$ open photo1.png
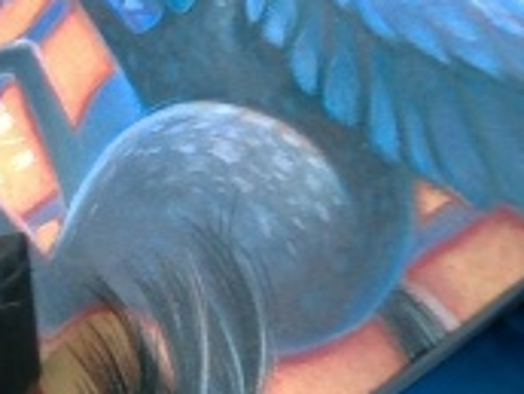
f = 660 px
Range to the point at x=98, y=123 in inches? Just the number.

4.5

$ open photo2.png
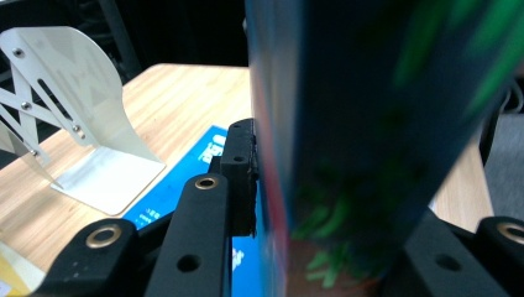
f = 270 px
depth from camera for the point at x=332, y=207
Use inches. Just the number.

1.8

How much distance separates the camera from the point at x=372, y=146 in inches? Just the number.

1.5

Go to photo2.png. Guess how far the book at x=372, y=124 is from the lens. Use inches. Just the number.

1.4

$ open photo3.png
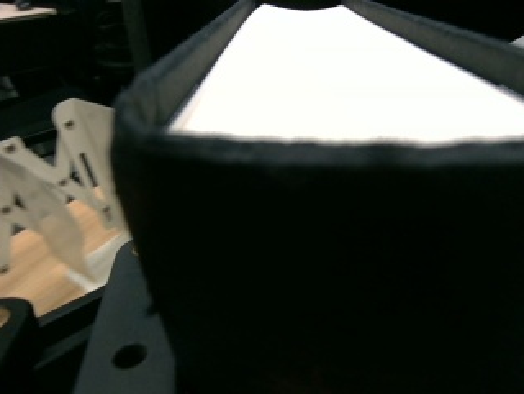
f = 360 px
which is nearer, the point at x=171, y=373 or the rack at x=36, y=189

point at x=171, y=373

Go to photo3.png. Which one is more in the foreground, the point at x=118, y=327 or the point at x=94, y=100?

point at x=118, y=327

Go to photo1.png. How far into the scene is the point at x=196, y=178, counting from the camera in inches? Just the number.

4.2

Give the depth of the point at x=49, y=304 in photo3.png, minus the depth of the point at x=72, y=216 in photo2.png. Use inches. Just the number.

2.7

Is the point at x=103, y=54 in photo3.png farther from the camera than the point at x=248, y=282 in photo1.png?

Yes.

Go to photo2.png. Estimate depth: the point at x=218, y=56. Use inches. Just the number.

50.0

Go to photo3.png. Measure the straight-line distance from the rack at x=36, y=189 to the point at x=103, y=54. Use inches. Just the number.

66.5

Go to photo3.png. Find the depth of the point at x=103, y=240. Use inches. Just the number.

17.4

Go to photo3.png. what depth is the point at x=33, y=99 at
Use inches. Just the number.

59.5

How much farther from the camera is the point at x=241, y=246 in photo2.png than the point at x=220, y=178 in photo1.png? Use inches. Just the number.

4.2

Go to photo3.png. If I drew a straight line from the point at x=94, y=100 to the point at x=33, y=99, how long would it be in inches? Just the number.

9.4

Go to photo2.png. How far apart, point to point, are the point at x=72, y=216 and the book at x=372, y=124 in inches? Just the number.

14.2

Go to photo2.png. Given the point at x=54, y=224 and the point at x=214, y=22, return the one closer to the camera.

point at x=54, y=224

